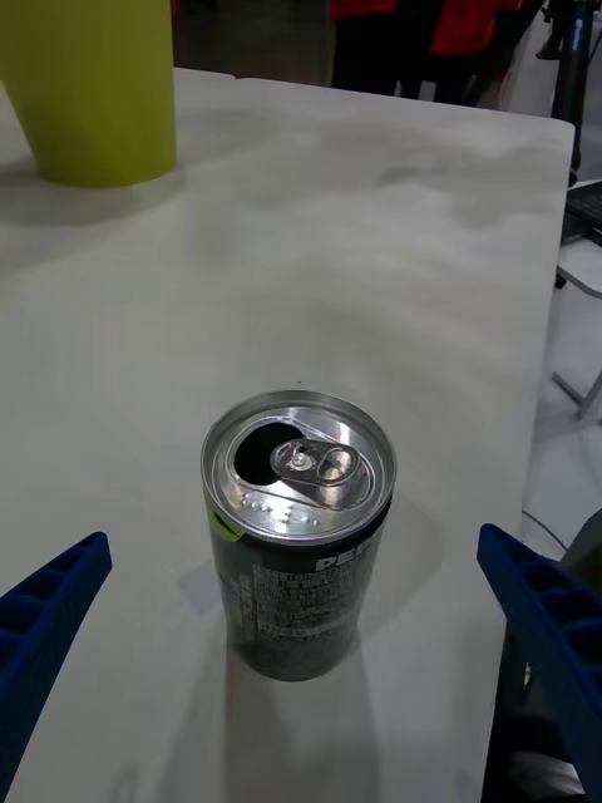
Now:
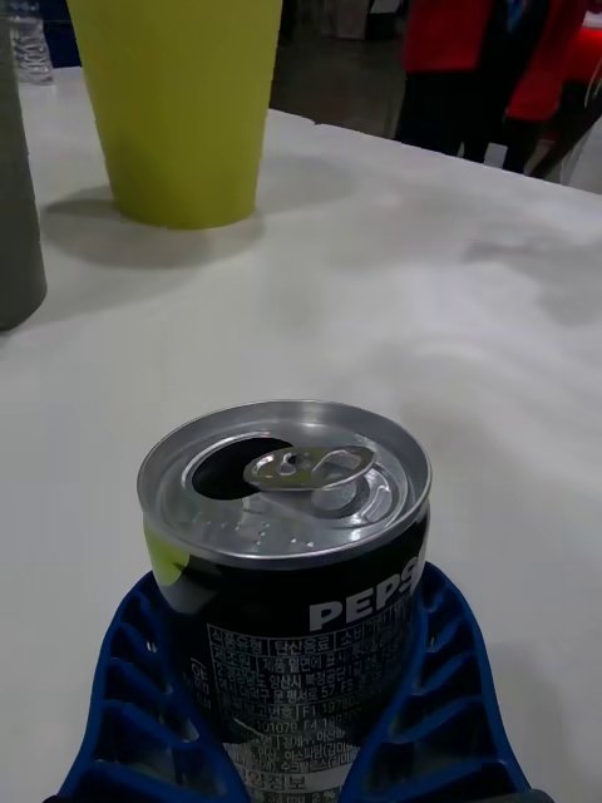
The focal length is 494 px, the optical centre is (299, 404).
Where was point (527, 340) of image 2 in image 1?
[437, 247]
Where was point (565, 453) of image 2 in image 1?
[466, 333]
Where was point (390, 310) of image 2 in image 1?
[309, 236]
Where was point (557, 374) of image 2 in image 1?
[464, 271]
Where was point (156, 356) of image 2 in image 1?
[87, 299]
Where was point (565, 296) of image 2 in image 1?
[476, 206]
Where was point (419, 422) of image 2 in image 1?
[334, 323]
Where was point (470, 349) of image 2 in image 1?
[384, 260]
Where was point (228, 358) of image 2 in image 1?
[156, 292]
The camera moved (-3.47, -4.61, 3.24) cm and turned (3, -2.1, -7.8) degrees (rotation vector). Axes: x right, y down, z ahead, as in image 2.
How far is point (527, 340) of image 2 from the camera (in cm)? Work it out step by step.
In image 1: (437, 247)
Lens distortion: small
Corrected for the turn = (437, 247) rotated by (-3, 2.1, 7.8) degrees = (473, 295)
Disparity in x = 473 - 527 = -54 px
Pixels from centre = 473 - 299 = 174 px
Depth = (focal length * move right - pixels from centre * move ahead) / disparity = (494 * (-3.47) - 174 * 3.24) / (-54) = (-1714.18 - 563.76) / (-54) = -2277.94 / (-54) = 42.2 cm
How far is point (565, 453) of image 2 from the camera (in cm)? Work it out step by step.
In image 1: (466, 333)
Lens distortion: small
Corrected for the turn = (466, 333) rotated by (-3, 2.1, 7.8) degrees = (492, 383)
Disparity in x = 492 - 565 = -73 px
Pixels from centre = 492 - 299 = 193 px
Depth = (focal length * move right - pixels from centre * move ahead) / disparity = (494 * (-3.47) - 193 * 3.24) / (-73) = (-1714.18 - 625.32) / (-73) = -2339.5 / (-73) = 32.0 cm
